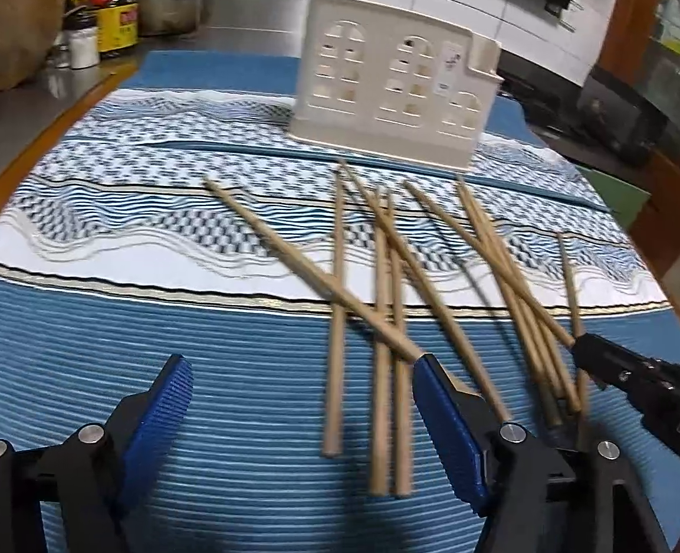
1. Give me the range from the camera to the spot at pixel (489, 429). (Unit: cm) Digits only.
8.3
2. Give me the range from the camera to the spot at pixel (282, 509). (Unit: cm) Digits only.
12.8
3. Give me the range from the camera to the spot at pixel (387, 550). (Unit: cm) Digits only.
12.3
4. Give me the range from the camera to the spot at pixel (125, 487). (Unit: cm) Digits only.
6.0
5. Give me the range from the camera to the spot at pixel (17, 192). (Unit: cm) Digits only.
20.0
6. Give me the range from the camera to the spot at pixel (40, 230). (Unit: cm) Digits only.
19.2
7. What is the distance between the spot at pixel (125, 487) and the spot at pixel (282, 509), measured point to point, in cm? Digits only.
8.8
8. Check whether the distance from the camera to the spot at pixel (111, 297) is below 8 cm. Return a boolean.
false
